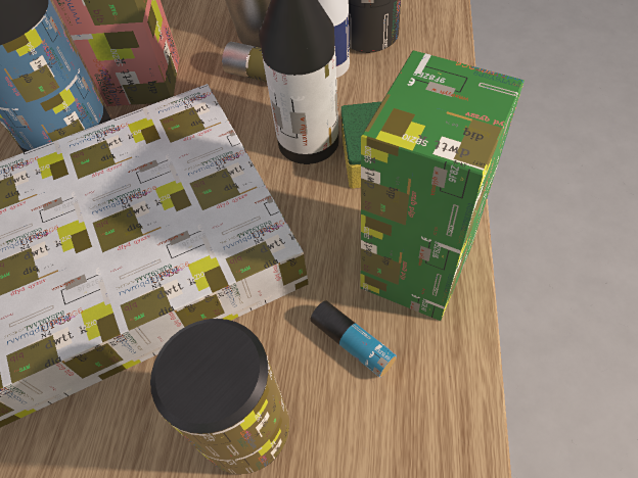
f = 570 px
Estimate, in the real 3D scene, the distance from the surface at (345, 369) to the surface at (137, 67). Approx. 35.9 centimetres
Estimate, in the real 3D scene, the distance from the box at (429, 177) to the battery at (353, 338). Approx. 15.9 centimetres
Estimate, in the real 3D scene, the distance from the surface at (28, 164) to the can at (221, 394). Approx. 31.4 centimetres
